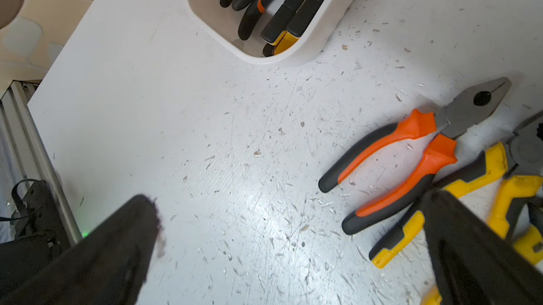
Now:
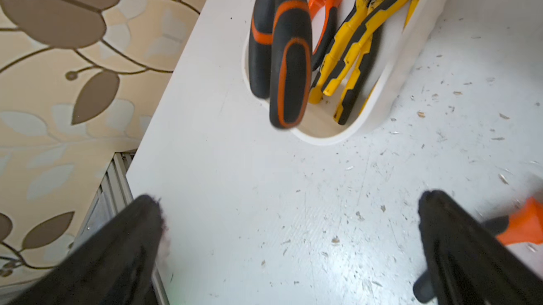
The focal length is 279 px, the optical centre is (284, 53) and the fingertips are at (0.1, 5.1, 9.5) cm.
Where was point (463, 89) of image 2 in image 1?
[380, 28]
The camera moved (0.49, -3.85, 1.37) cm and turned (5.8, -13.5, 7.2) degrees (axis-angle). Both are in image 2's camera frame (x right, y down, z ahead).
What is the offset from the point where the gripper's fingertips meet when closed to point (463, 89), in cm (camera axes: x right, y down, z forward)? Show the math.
In image 1: (380, 28)
Lens distortion: small, but non-square pixels can throw off triangulation
Depth by eye ~ 21.8 cm
Right of the camera ~ 14.0 cm
Down from the camera ~ 2.6 cm
Offset = (right, down, depth) - fingertips = (14.0, 2.6, 21.8) - (0.1, 5.1, 9.5) = (13.9, -2.5, 12.3) cm
Between the fingers? no
